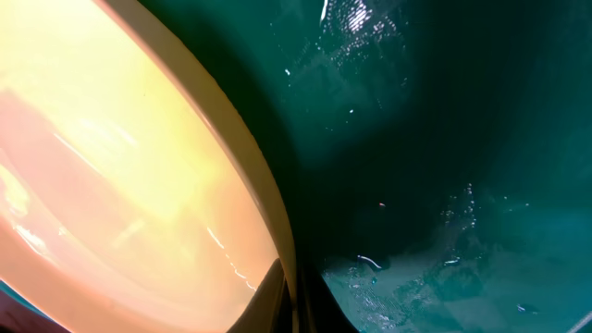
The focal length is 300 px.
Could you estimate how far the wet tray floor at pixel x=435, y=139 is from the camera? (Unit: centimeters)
Looks like 6.5 centimeters.
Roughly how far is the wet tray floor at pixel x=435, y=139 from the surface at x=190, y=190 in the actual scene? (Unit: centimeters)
That's roughly 7.7 centimeters.
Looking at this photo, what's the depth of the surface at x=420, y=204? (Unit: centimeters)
It's roughly 7.4 centimeters from the lens.
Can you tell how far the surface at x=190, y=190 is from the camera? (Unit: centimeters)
Its depth is about 10.2 centimeters.
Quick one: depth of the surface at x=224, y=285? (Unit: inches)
4.8 inches or so.
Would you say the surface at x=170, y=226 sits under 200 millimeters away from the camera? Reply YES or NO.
YES
